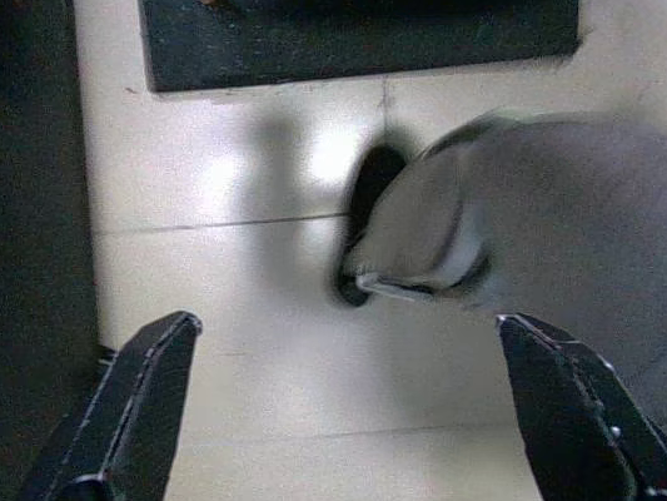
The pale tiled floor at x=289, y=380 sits 65.8 cm from the camera.
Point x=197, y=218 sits 62.6 cm from the camera.
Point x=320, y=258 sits 63.4 cm from the camera.
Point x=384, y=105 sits 61.2 cm from the camera.
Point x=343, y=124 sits 61.5 cm from the camera.
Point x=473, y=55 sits 60.1 cm from the camera.
